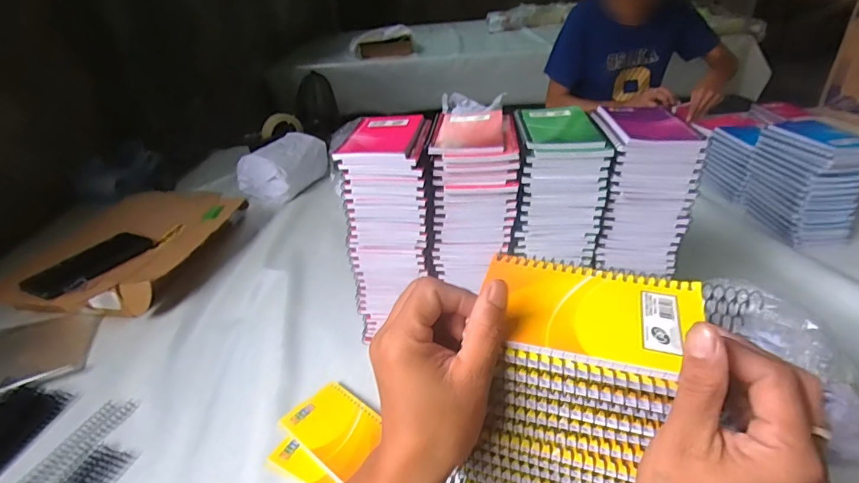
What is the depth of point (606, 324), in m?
0.275
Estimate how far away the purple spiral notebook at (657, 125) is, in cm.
51.4
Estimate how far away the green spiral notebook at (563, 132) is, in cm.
53.3
